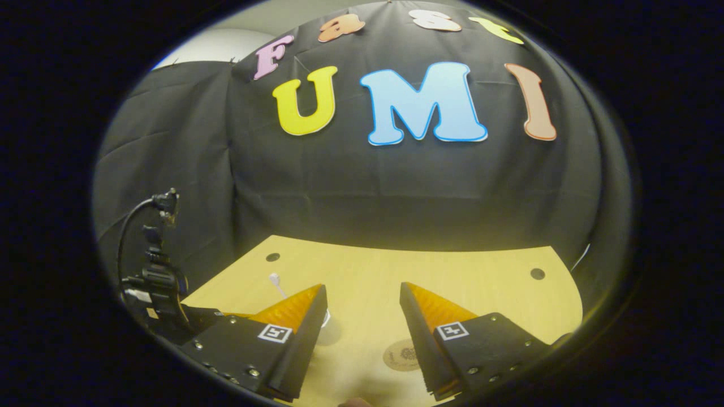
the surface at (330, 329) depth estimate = 29.8cm.
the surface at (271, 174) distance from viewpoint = 74.0cm.
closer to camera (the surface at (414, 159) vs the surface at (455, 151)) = The surface at (455, 151).
